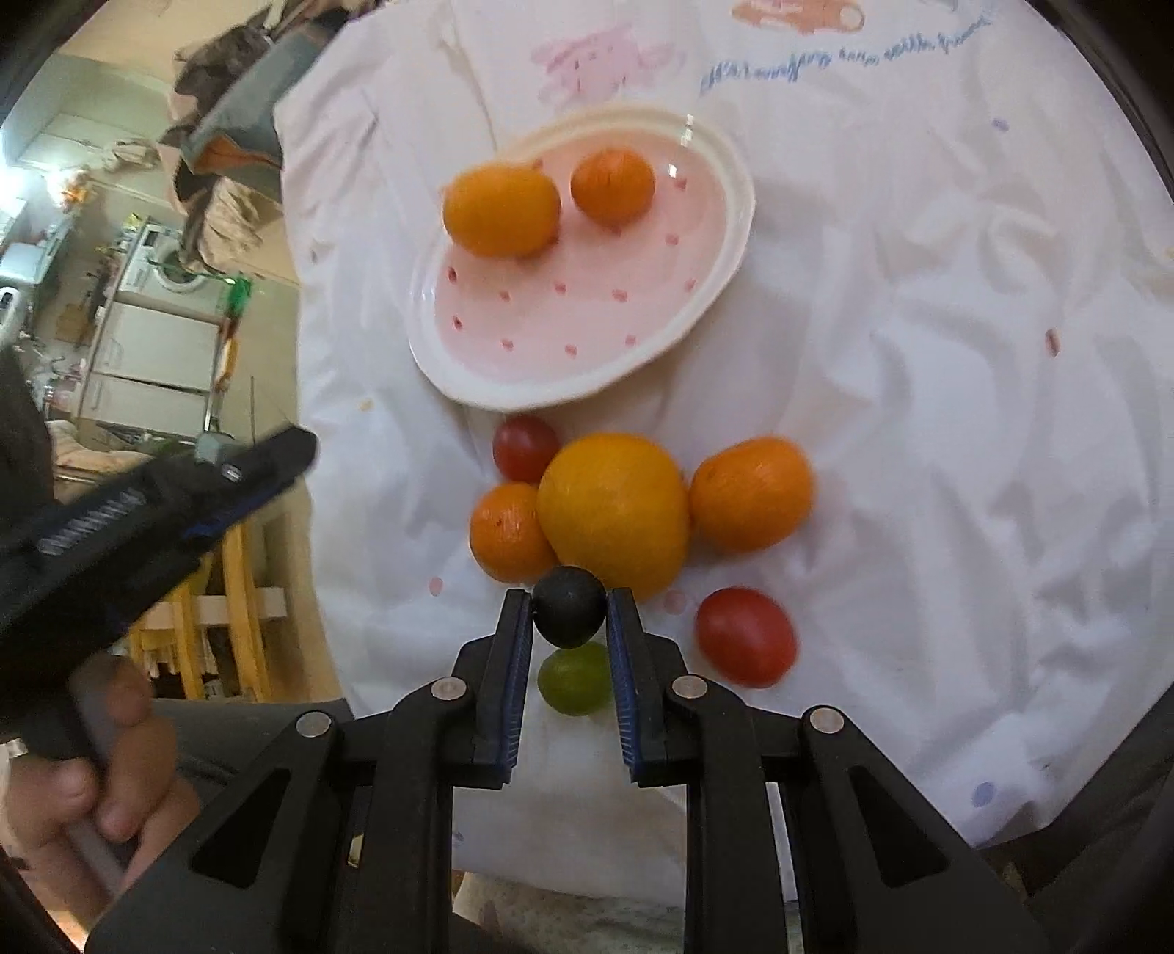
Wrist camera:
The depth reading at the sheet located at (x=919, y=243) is 13.0cm.
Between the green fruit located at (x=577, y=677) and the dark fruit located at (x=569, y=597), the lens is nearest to the dark fruit.
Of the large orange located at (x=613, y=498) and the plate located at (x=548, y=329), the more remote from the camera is the plate.
